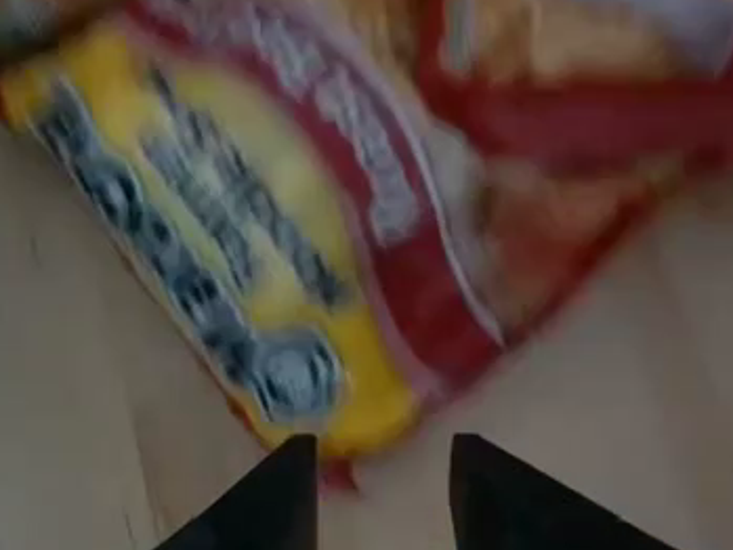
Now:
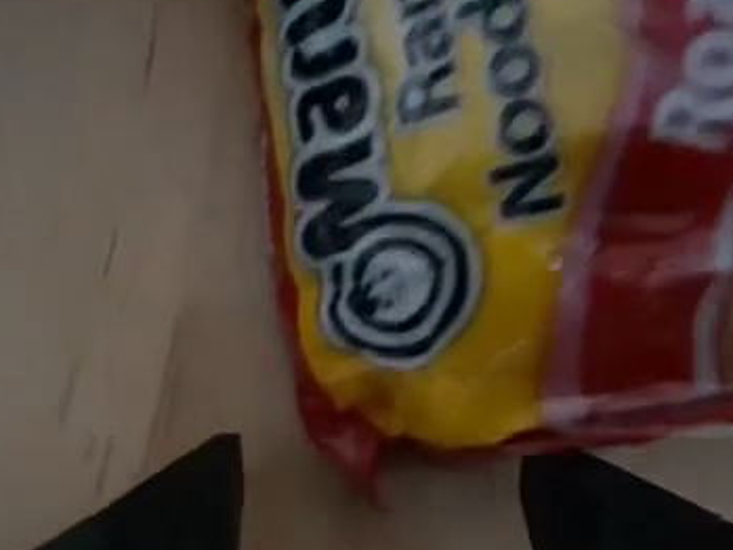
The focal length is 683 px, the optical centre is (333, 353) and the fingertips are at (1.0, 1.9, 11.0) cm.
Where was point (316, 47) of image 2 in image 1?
[167, 261]
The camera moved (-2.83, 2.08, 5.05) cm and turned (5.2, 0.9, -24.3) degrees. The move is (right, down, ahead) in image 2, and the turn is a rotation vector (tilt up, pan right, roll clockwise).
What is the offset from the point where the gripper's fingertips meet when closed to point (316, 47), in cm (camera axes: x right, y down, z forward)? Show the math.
Same point in image 1: (167, 261)
Lens distortion: small
With the camera's turn undone = (167, 261) rotated by (-5.2, -0.9, 24.3) degrees = (197, 260)
Parallax in y = 260 - 47 = 213 px
Pixels from centre = 260 - 353 = -93 px
Depth = (focal length * move down - pixels from centre * move ahead) / parallax = (683 * 2.08 - (-93) * 5.05) / 213 = (1420.64 - (-469.65)) / 213 = 1890.29 / 213 = 8.9 cm
Right of the camera = (x - centre x) * depth / focal length = (316 - 333) * 8.9 / 683 = -0.2 cm
Down from the camera = (y - centre y) * depth / focal length = (47 - 353) * 8.9 / 683 = -4.0 cm
Offset = (right, down, depth) - fingertips = (-0.2, -4.0, 8.9) - (1.0, 1.9, 11.0) = (-1.2, -5.9, -2.1) cm
Between the fingers? no
